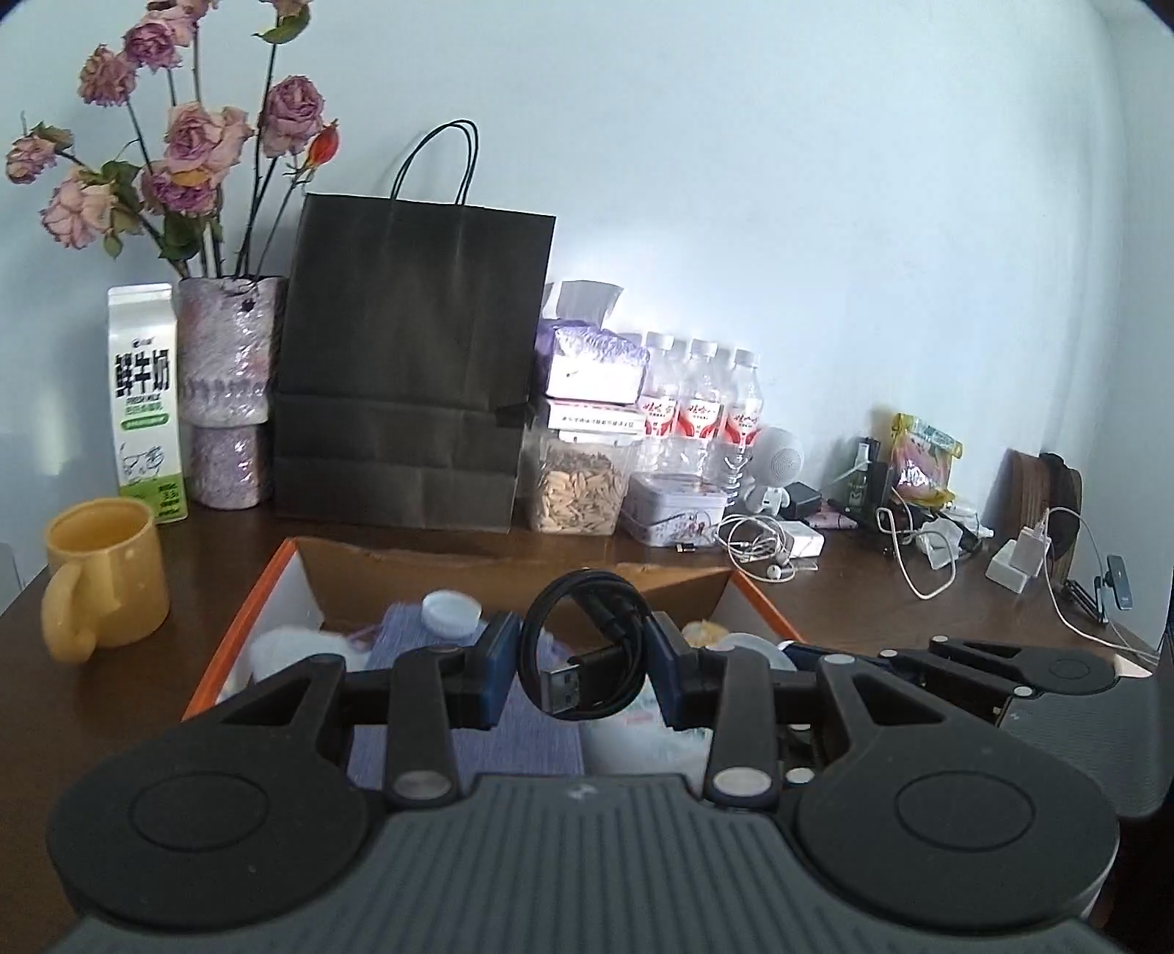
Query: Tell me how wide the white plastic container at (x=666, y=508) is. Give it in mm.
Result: 117 mm
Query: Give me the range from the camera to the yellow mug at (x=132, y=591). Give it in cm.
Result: 27.2 cm
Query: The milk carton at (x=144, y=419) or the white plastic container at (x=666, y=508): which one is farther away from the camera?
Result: the white plastic container
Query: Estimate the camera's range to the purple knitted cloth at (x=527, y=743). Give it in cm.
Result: 20.2 cm
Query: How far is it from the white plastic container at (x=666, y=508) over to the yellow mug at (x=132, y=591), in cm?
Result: 51.0 cm
